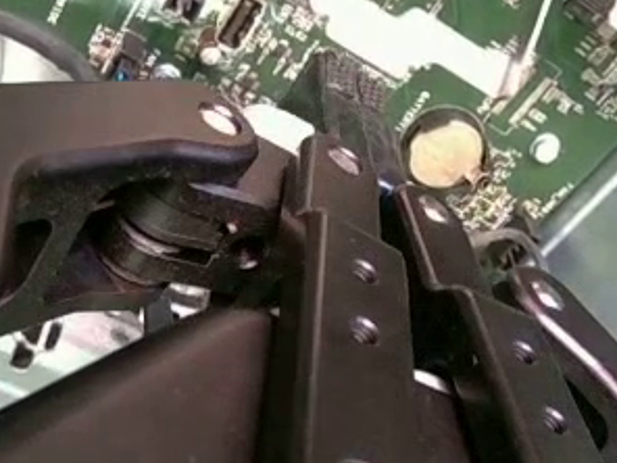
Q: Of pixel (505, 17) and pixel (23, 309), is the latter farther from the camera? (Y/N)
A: N.
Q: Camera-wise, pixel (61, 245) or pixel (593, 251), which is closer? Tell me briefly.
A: Pixel (61, 245), it seems.
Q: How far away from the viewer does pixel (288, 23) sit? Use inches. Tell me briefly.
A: Somewhere near 8.0 inches.
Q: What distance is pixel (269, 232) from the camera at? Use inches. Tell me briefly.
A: Maybe 4.8 inches.
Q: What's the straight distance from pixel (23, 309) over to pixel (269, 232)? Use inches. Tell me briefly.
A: Straight line: 1.5 inches.
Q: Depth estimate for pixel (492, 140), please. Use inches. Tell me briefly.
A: Close to 8.8 inches.
